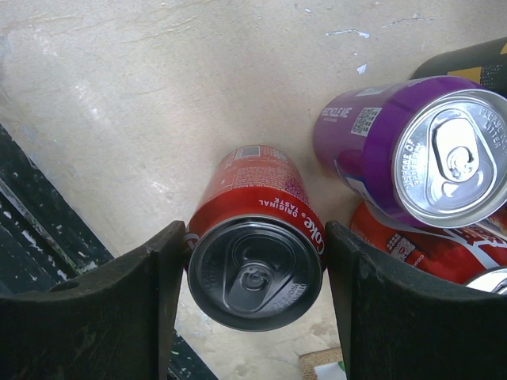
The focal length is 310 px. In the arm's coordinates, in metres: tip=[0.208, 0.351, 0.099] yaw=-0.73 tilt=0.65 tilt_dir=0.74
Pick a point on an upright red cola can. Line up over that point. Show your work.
Upright red cola can: at (253, 237)
Spot straight below the gripper: (256, 227)
Offset right in the image ≈ -0.003 m
Offset up in the image ≈ 0.008 m, ignoring height (the point only appears below the landing spot because of the viewpoint)
Image right, in the arm's axes = (cos(yaw), sin(yaw)) = (cos(-0.73), sin(-0.73)) = (0.745, -0.667)
Image up, in the arm's axes = (-sin(yaw), cos(yaw)) = (0.667, 0.745)
Move = offset right · image right + offset up · image up = -0.003 · (0.745, -0.667) + 0.008 · (0.667, 0.745) = (0.003, 0.008) m
Target = tip + move = (0.208, 0.351) + (0.003, 0.008) = (0.211, 0.359) m
Length of the move = √(0.003² + 0.008²) = 0.009 m
Lined up before the move (within 0.02 m)? 0.009 < 0.02, so yes
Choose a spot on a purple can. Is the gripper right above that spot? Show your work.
Purple can: at (412, 154)
Spot straight below the gripper: (256, 227)
Offset right in the image ≈ 0.058 m
Offset up in the image ≈ 0.037 m
Image right, in the arm's axes = (cos(yaw), sin(yaw)) = (cos(-0.73), sin(-0.73)) = (0.745, -0.667)
Image up, in the arm's axes = (-sin(yaw), cos(yaw)) = (0.667, 0.745)
Move = offset right · image right + offset up · image up = 0.058 · (0.745, -0.667) + 0.037 · (0.667, 0.745) = (0.068, -0.011) m
Target = tip + move = (0.208, 0.351) + (0.068, -0.011) = (0.276, 0.340) m
Length of the move = √(0.068² + (-0.011)²) = 0.069 m
Lined up (within 0.02 m)? 0.069 ≥ 0.02, so no
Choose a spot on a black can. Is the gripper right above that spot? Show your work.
Black can: at (474, 58)
Spot straight below the gripper: (256, 227)
Offset right in the image ≈ 0.114 m
Offset up in the image ≈ 0.080 m
Image right, in the arm's axes = (cos(yaw), sin(yaw)) = (cos(-0.73), sin(-0.73)) = (0.745, -0.667)
Image up, in the arm's axes = (-sin(yaw), cos(yaw)) = (0.667, 0.745)
Move = offset right · image right + offset up · image up = 0.114 · (0.745, -0.667) + 0.080 · (0.667, 0.745) = (0.138, -0.016) m
Target = tip + move = (0.208, 0.351) + (0.138, -0.016) = (0.346, 0.335) m
Length of the move = √(0.138² + (-0.016)²) = 0.139 m
Lined up (within 0.02 m)? 0.139 ≥ 0.02, so no
